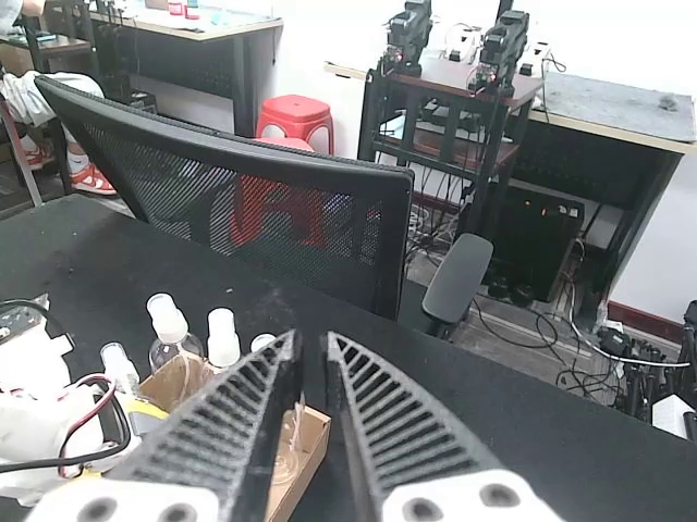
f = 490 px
Between point 309,395 and point 408,21, what's closest to the camera? Return JSON.

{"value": "point 309,395"}

Could you estimate how far point 496,429 is from the camera? Answer in feet. Return JSON.

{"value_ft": 1.4}

Please report the distance between the lens and point 340,54. Answer in feet. Return JSON.

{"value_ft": 5.0}

Next, the distance between point 496,429 and point 186,108. Answer in feet. Return JSON.

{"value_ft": 7.1}

Tell me how far into the scene point 552,39 sits, measured from the camera. Answer in feet. Return JSON.

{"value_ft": 4.6}

What's the camera's distance to point 186,108? Answer in feet. Return JSON.

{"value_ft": 7.4}

